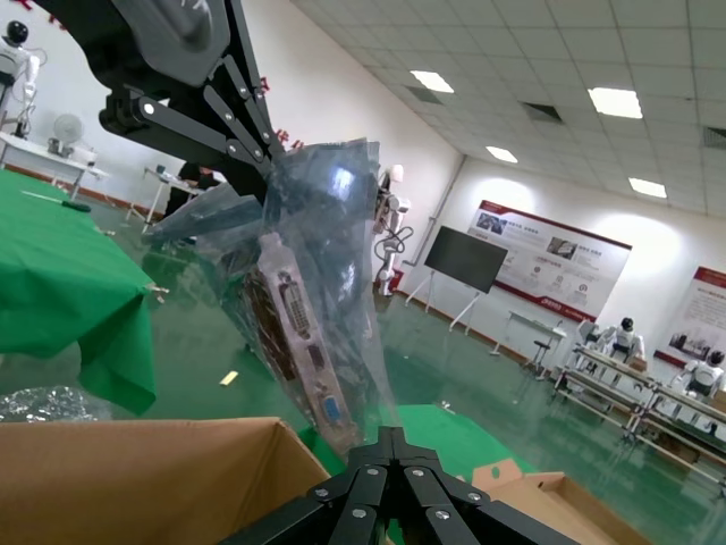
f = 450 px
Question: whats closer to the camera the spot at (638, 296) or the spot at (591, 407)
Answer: the spot at (591, 407)

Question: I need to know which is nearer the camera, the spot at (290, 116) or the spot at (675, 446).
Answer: the spot at (675, 446)

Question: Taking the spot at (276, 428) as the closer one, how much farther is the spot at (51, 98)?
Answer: 4.67 meters

